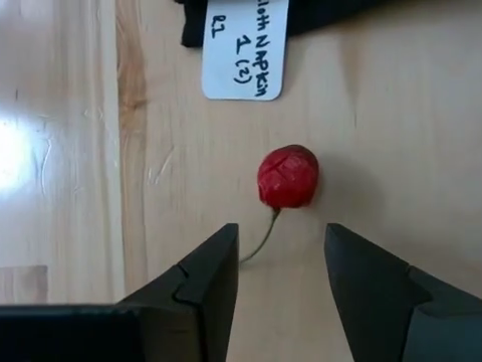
**Question:** Is the gripper lined up with the white tag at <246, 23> to within 2 inches?
**Answer:** No.

**Question:** Is the gripper lined up with the red fruit at <288, 170> to within 2 inches?
**Answer:** Yes.

**Question:** What's the camera depth reading for the red fruit at <288, 170>, in inches?
**Answer:** About 4.4 inches.

**Question:** If the hand keeps moving straight where it points, how far until the fingertips are level with the white tag, in inches?
**Answer:** About 2.1 inches.

